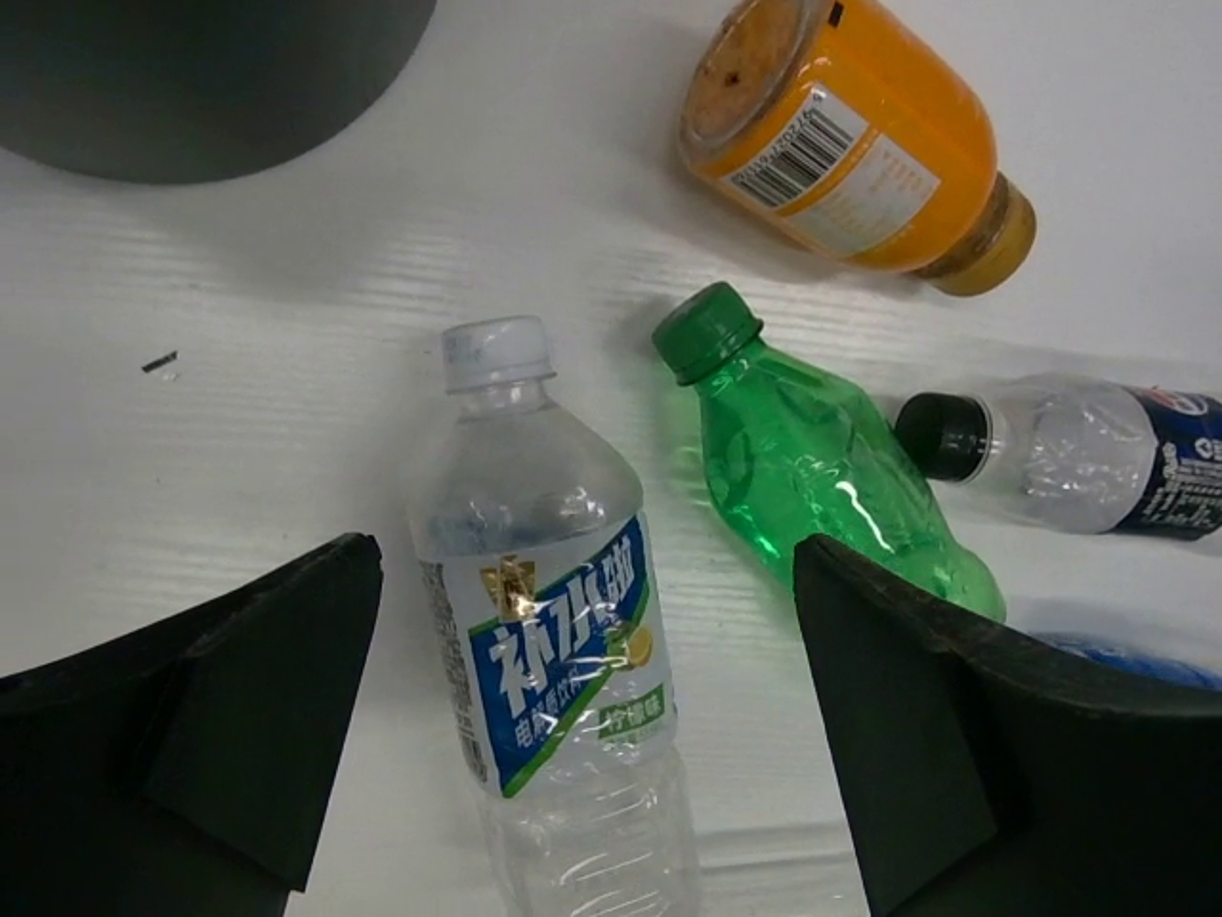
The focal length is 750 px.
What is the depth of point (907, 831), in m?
0.097
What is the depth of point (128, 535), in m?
0.230
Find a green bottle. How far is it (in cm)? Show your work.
Location: (804, 459)
Edges: (737, 533), (888, 429)
Size in the image = sqrt((888 - 737)^2 + (533 - 429)^2) = 183 px
Actual size ≈ 5.8 cm
Depth = focal length * actual size / size in the image = 750 * 5.8 / 183 = 23.8 cm
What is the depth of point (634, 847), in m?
0.232
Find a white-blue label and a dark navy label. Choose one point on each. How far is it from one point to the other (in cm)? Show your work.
White-blue label: pixel (554, 640), depth ≈ 19.6 cm
Dark navy label: pixel (1180, 501), depth ≈ 25.1 cm
Offset across the image ≈ 21.1 cm
Depth offset = 25.1 - 19.6 = 5.5 cm
Straight-line distance = sqrt(offset across the image^2 + depth offset^2) = sqrt(21.1^2 + 5.5^2) = 21.8 cm
